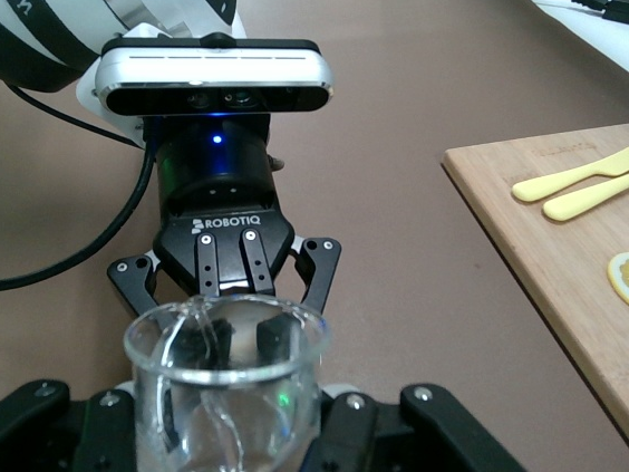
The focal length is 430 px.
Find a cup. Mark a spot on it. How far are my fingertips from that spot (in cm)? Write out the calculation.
Where the fingertips would meet: at (246, 363), depth ≈ 16.4 cm
Cup: at (225, 388), depth ≈ 10.9 cm
Forward = object depth - fingertip depth = 10.9 - 16.4 = -5.5 cm
Right of the fingertips ≈ -0.2 cm
Down from the fingertips ≈ -1.3 cm
Total distance = √(forward² + right² + down²) = √((-5.5)² + (-0.2)² + (-1.3)²) = 5.7 cm
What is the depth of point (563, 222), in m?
0.37
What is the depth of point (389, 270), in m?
0.36
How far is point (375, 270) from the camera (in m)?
0.36
